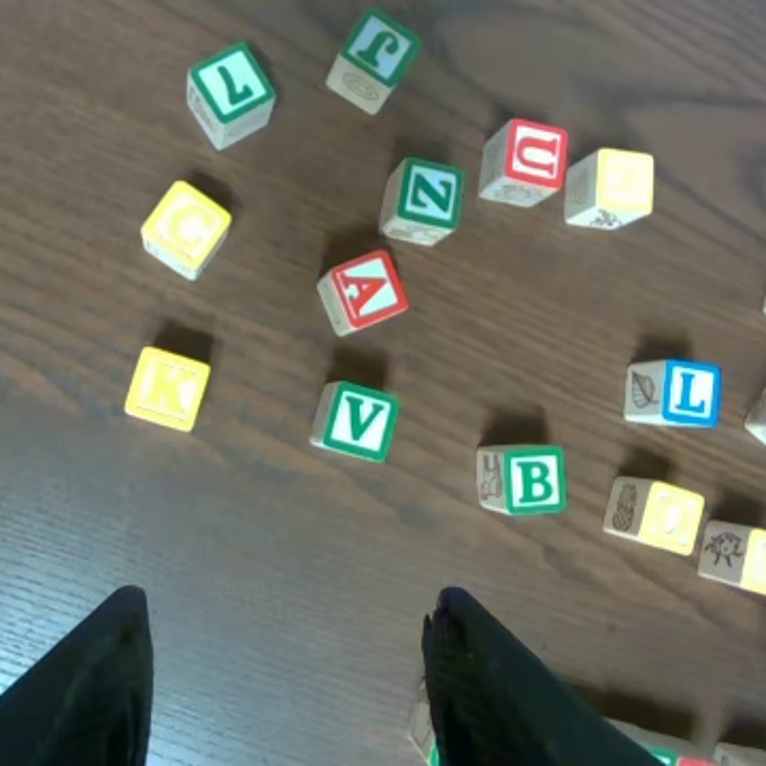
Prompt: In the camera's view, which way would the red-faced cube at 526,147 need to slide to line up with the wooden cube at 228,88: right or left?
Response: left

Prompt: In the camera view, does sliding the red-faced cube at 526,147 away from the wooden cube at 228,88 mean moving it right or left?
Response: right

